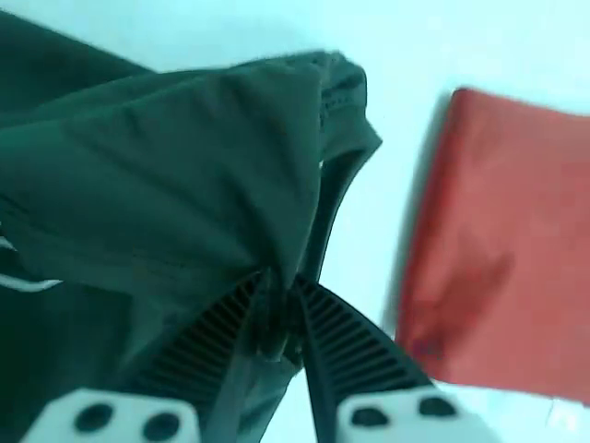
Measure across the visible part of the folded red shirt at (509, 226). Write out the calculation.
Real span ≈ 13.1 cm
Opposite edges: (484, 386), (529, 104)
Apparent span = √((529 - 484)² + (386 - 104)²) = 286 px
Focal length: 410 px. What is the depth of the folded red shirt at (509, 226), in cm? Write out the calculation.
Depth = focal length × real span / apparent span = 410 × 13.1 / 286 = 18.8 cm
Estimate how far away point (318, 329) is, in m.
0.10
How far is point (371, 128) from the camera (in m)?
0.19
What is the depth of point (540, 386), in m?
0.20
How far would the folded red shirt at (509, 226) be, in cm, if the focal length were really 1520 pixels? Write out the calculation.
Depth = focal length × real span / apparent span = 1520 × 13.1 / 286 = 69.6 cm
